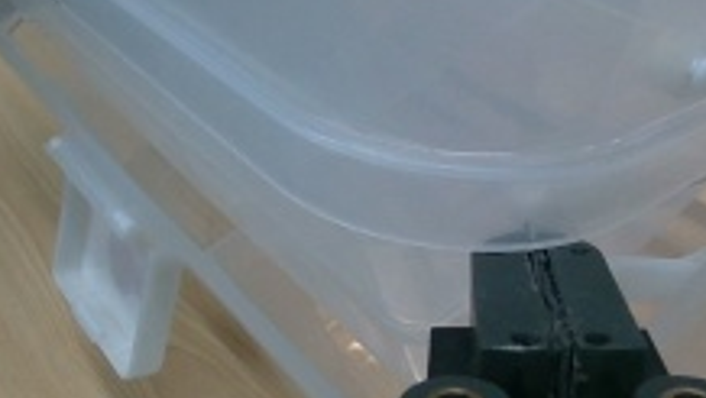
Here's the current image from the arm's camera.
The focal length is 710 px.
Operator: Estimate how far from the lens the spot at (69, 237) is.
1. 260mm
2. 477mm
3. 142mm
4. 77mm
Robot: 1.
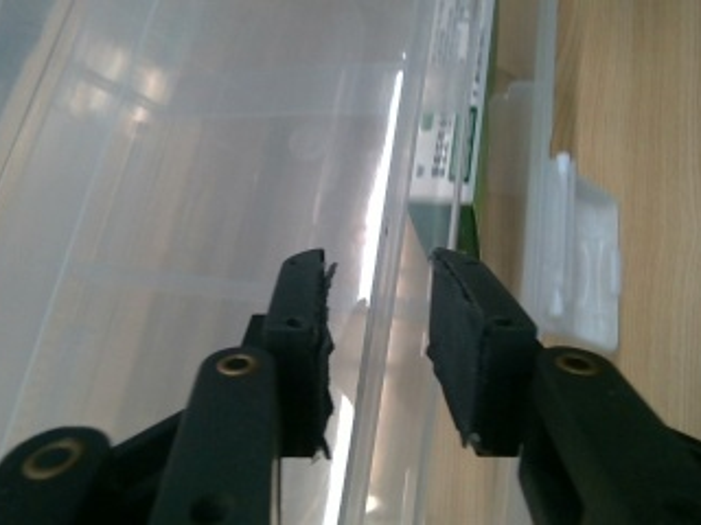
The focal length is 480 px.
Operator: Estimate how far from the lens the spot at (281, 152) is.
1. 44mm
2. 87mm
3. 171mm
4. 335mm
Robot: 4.
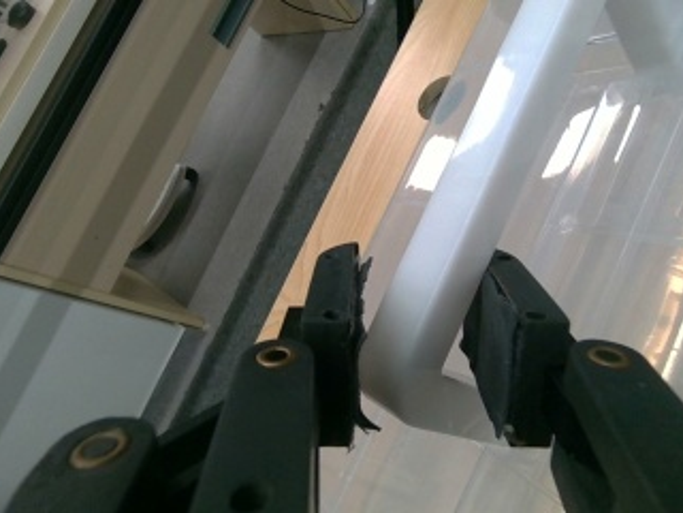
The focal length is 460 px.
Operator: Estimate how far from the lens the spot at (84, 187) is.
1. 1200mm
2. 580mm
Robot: 1.
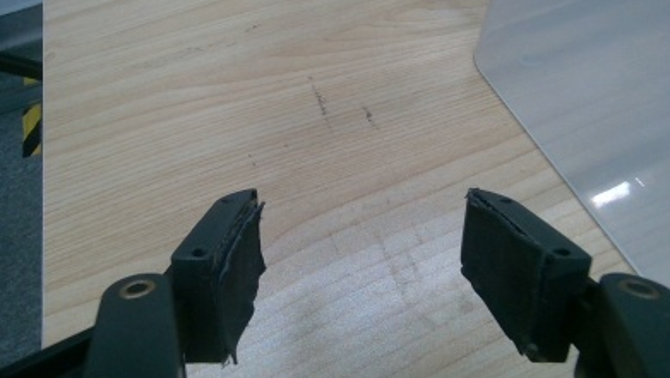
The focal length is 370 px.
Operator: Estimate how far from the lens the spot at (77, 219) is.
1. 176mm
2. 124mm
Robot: 1.
